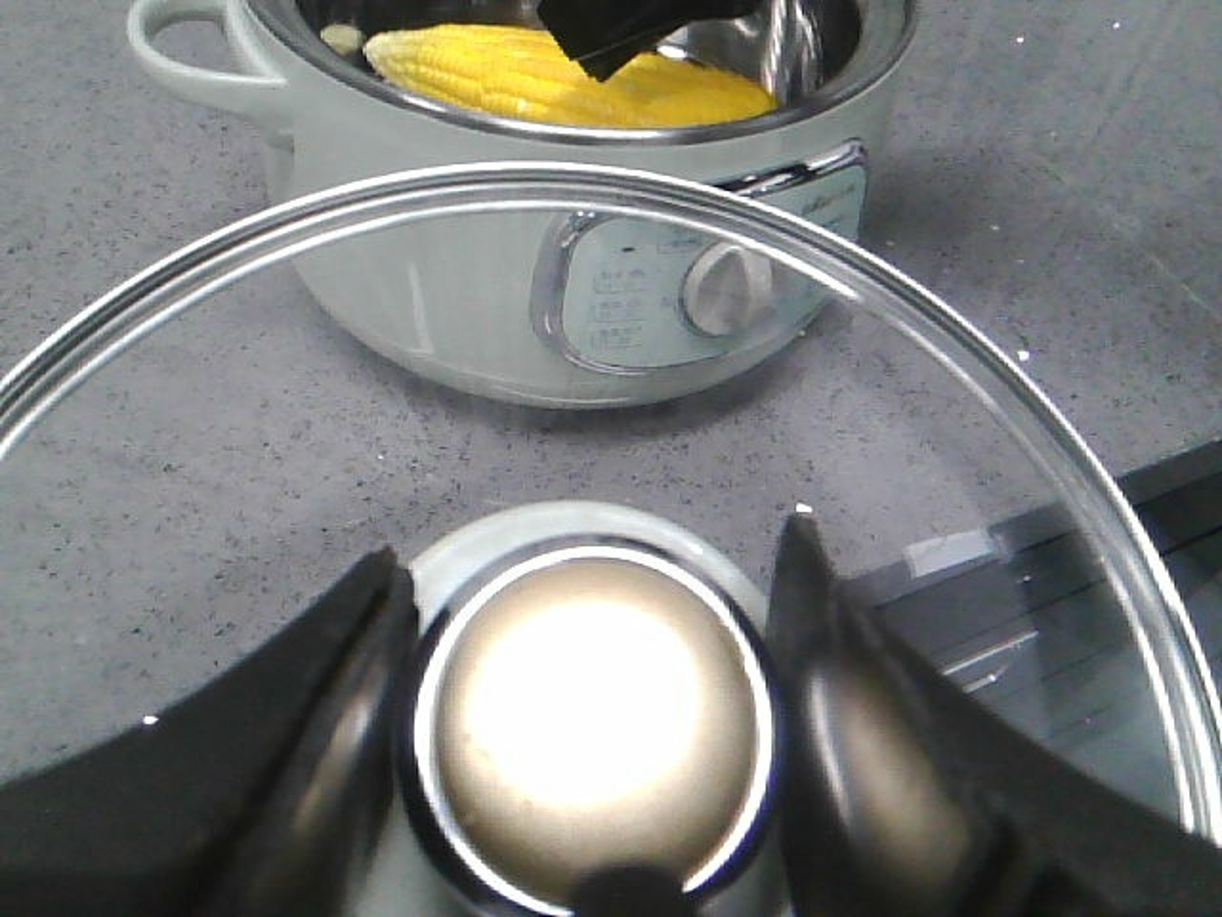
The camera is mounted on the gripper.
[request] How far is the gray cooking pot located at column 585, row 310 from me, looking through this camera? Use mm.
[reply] Approx. 296 mm
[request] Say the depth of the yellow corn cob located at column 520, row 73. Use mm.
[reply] Approx. 365 mm
